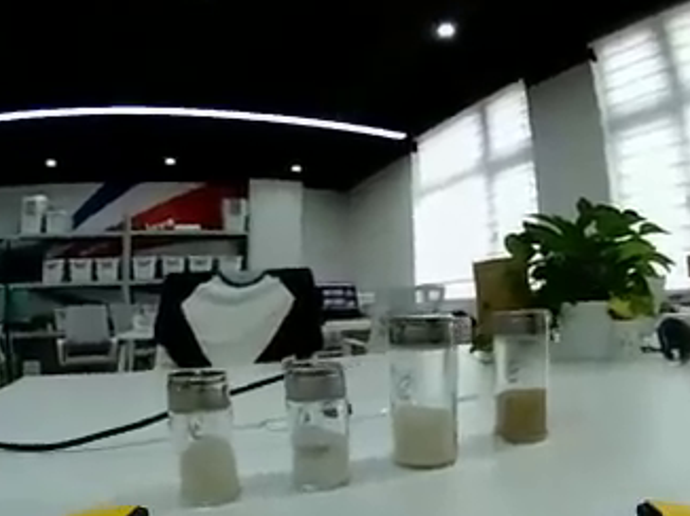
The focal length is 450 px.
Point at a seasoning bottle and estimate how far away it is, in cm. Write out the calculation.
Position in the image: (422, 360)
Endpoints: (422, 316), (422, 466)
Apparent size = 466 - 316 = 150 px
Actual size ~ 11.9 cm
Depth = focal length * actual size / apparent size = 450 * 11.9 / 150 = 35.7 cm
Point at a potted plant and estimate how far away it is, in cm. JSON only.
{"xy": [591, 265], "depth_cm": 89.8}
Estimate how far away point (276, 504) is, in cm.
27.6
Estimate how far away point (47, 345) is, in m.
3.708
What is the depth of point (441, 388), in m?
0.343
